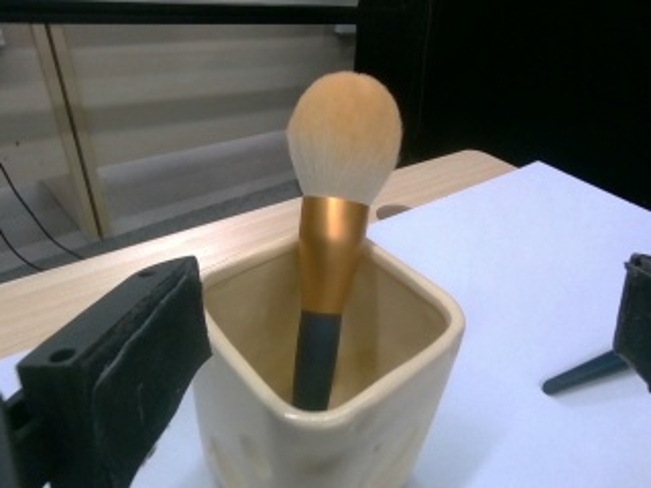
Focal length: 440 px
**Question:** Which is at less depth: the spot at pixel x=296, y=277 or the spot at pixel x=243, y=90?
**Answer:** spot at pixel x=296, y=277

**Question:** How far from the camera would you say the spot at pixel x=237, y=74 is (metres)? Just the number.
**Answer:** 1.45

**Question:** Depth estimate for the spot at pixel x=354, y=133, please. (in metres) Just the number.
**Answer:** 0.16

**Question:** Depth to the spot at pixel x=481, y=389, please. (in metres) Just the number.
**Answer:** 0.26

**Question:** Estimate, in the real 3D scene, the distance from the spot at pixel x=354, y=133 to the spot at pixel x=296, y=277. (in metres) Just the number.
**Answer:** 0.07

